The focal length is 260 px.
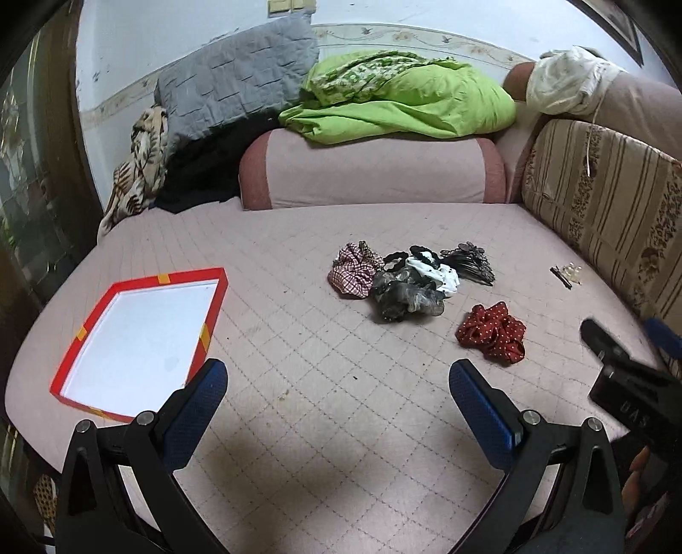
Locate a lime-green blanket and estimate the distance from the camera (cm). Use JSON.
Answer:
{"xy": [405, 102], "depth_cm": 58.2}

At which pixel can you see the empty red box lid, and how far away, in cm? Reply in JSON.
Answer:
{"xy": [211, 315], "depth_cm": 32.1}

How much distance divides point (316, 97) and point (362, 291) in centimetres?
60.8

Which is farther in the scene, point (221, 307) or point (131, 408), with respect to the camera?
point (221, 307)

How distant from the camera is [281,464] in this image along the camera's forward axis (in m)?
0.191

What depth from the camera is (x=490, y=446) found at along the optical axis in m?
0.064

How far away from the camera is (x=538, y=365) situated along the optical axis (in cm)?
24.8

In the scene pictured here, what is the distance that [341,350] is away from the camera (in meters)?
0.302

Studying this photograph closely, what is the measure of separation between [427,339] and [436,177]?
1.711ft

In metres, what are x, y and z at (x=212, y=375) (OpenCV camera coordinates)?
(-0.051, 0.036, 0.092)

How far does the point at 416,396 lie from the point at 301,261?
0.976 ft

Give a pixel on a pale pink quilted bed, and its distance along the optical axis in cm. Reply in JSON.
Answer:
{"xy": [324, 418], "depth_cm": 23.0}

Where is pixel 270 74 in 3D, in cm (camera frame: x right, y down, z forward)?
(-21.1, -64.3, 58.7)

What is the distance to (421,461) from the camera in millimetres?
189

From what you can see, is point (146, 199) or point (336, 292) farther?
point (146, 199)

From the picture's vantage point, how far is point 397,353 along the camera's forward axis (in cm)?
29.4

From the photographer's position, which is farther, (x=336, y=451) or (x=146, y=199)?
(x=146, y=199)

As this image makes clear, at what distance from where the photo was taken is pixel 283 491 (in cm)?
17.2

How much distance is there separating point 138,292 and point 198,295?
0.150 m

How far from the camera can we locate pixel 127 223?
0.658 m

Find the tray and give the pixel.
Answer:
(213,294)
